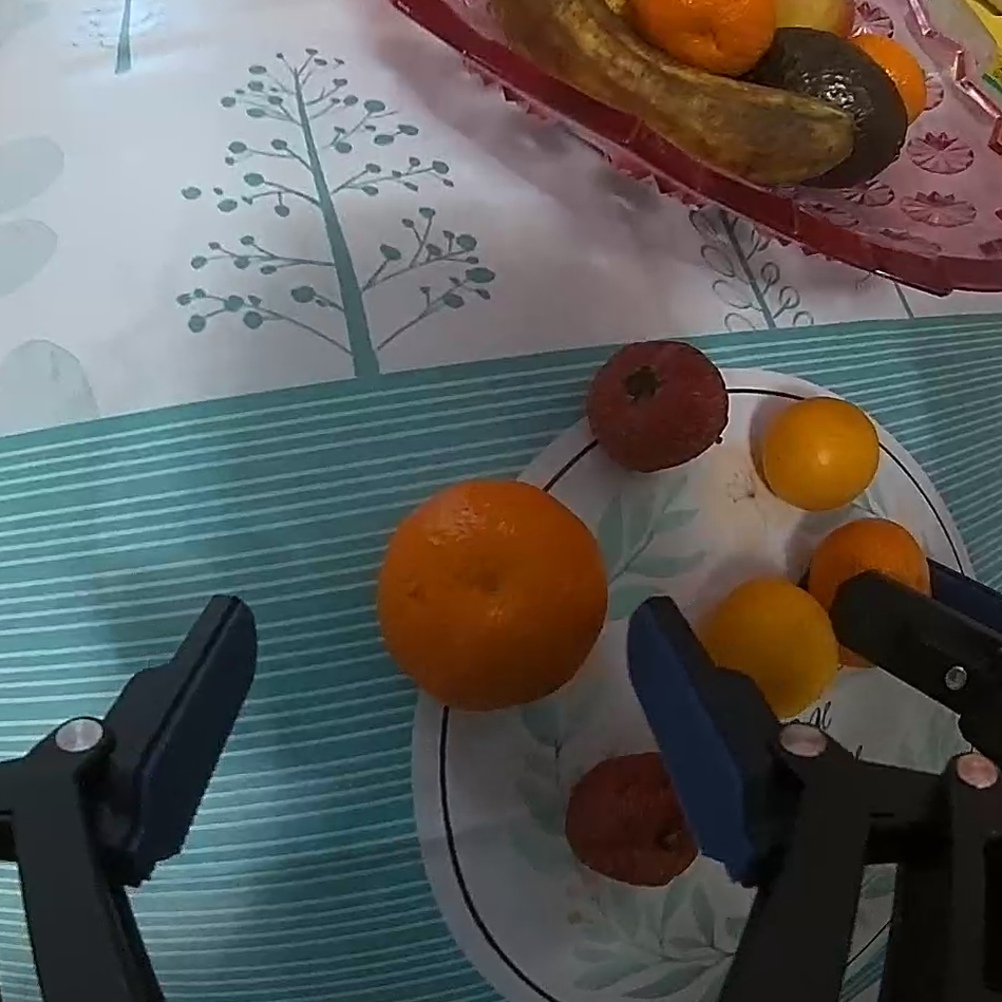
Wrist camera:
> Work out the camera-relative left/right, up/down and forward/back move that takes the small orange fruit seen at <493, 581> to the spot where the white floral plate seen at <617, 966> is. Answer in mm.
36 right; 109 down; 7 forward
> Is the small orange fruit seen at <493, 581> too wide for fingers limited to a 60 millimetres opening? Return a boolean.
false
